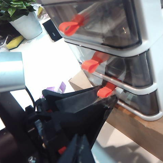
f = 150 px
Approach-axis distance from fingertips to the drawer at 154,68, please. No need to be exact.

6 centimeters

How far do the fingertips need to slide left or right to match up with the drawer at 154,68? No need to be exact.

right: 6 centimeters

